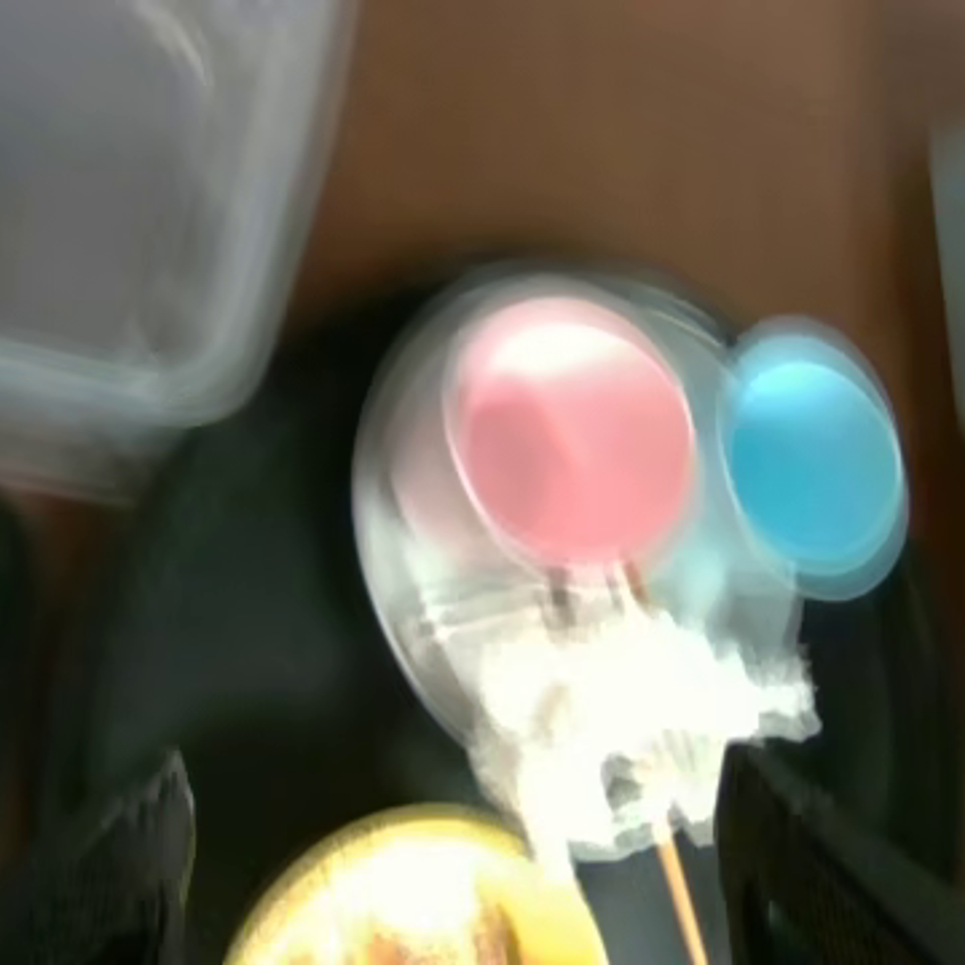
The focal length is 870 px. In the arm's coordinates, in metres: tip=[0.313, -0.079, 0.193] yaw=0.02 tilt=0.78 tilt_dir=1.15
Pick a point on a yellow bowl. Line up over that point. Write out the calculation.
Yellow bowl: at (424, 869)
Spot straight below the gripper: (207, 724)
Offset right in the image ~ 0.070 m
Offset up in the image ~ -0.045 m
Image right, in the arm's axes = (cos(yaw), sin(yaw)) = (cos(0.02), sin(0.02)) = (1.000, 0.020)
Image up, in the arm's axes = (-sin(yaw), cos(yaw)) = (-0.020, 1.000)
Move = offset right * image right + offset up * image up = 0.070 * (1.000, 0.020) + (-0.045) * (-0.020, 1.000) = (0.071, -0.044) m
Goal = tip + move = (0.313, -0.079) + (0.071, -0.044) = (0.384, -0.123) m
Distance to move = sqrt(0.071**2 + (-0.044)**2) = 0.084 m
Lined up before moving (within 0.02 m)? 0.084 >= 0.02, so no
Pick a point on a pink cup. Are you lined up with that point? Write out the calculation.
Pink cup: at (545, 459)
Spot straight below the gripper: (207, 724)
Offset right in the image ~ 0.086 m
Offset up in the image ~ 0.080 m
Image right, in the arm's axes = (cos(yaw), sin(yaw)) = (cos(0.02), sin(0.02)) = (1.000, 0.020)
Image up, in the arm's axes = (-sin(yaw), cos(yaw)) = (-0.020, 1.000)
Move = offset right * image right + offset up * image up = 0.086 * (1.000, 0.020) + 0.080 * (-0.020, 1.000) = (0.084, 0.082) m
Goal = tip + move = (0.313, -0.079) + (0.084, 0.082) = (0.397, 0.003) m
Distance to move = sqrt(0.084**2 + 0.082**2) = 0.117 m
Lined up (within 0.02 m)? 0.117 >= 0.02, so no
